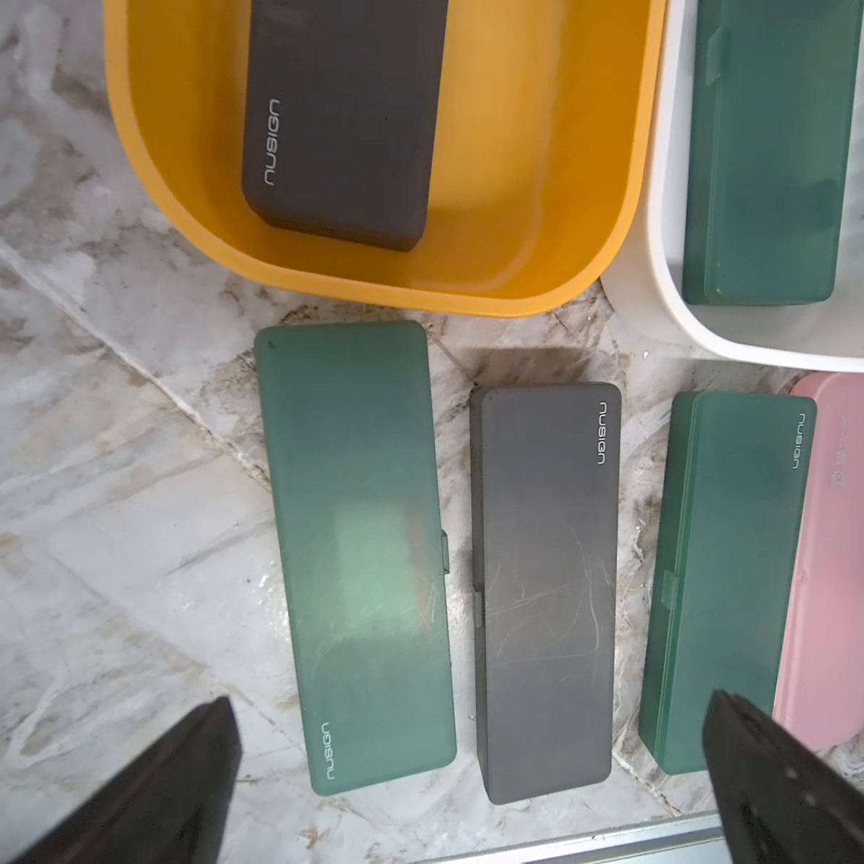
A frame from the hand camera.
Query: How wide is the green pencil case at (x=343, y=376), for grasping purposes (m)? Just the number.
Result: 0.069
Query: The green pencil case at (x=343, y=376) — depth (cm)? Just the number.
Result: 19.6
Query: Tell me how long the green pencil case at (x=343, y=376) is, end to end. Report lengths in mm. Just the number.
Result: 191
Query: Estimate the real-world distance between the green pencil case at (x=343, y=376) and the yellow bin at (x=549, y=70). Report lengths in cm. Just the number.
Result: 15.6
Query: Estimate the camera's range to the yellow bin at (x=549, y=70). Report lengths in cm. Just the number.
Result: 21.4
